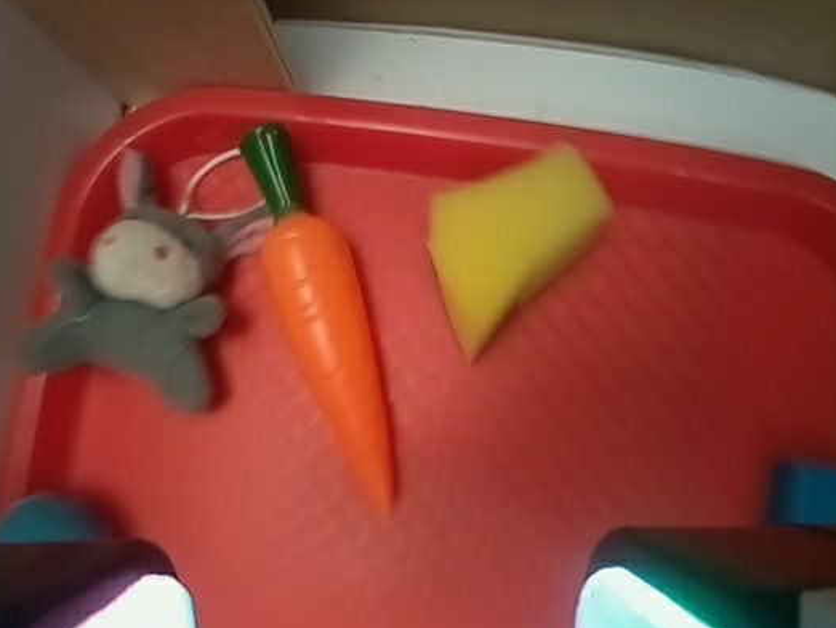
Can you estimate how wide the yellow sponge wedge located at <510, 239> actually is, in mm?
39
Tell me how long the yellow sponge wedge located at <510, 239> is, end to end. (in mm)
57
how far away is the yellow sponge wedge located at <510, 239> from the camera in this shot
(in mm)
149
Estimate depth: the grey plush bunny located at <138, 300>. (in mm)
163
